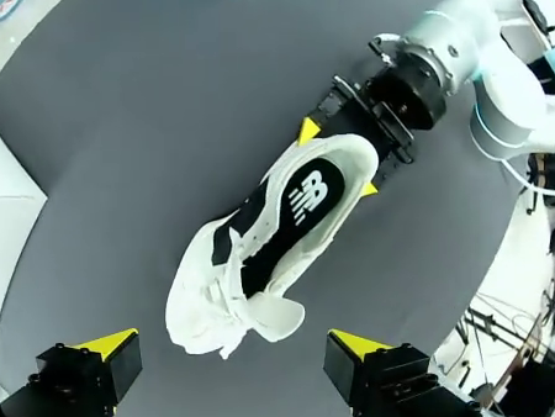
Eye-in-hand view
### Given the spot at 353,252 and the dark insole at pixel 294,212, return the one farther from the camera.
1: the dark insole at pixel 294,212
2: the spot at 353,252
2

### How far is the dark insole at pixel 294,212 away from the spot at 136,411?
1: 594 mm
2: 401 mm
2

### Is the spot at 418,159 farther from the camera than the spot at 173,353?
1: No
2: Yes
2

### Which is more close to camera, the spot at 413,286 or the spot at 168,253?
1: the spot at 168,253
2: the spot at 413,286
1

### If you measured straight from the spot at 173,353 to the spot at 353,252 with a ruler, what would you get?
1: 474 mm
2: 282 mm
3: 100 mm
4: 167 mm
2

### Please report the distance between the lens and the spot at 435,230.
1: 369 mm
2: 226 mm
1

